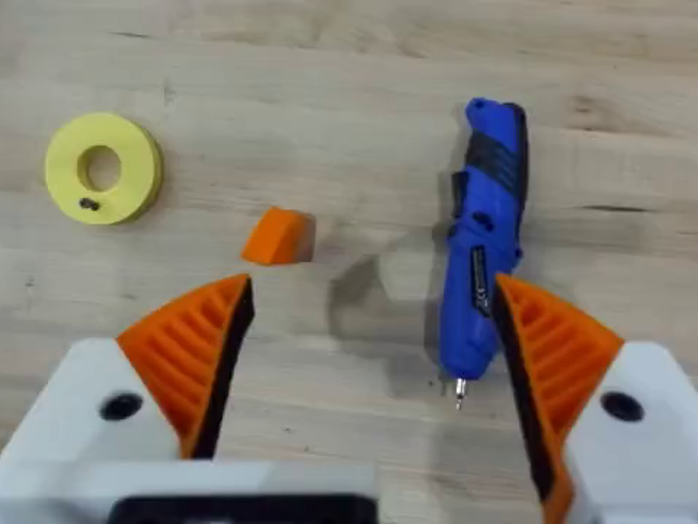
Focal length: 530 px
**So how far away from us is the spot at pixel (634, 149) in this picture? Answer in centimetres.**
Its depth is about 40 cm.

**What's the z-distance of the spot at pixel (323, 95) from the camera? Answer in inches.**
About 16 in from the camera.

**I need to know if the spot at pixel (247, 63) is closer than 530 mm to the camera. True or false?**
true

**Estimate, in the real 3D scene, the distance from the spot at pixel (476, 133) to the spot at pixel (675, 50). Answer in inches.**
It's about 7 in.

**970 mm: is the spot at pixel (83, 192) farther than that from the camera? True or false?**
false

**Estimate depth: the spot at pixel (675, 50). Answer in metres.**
About 0.39 m.

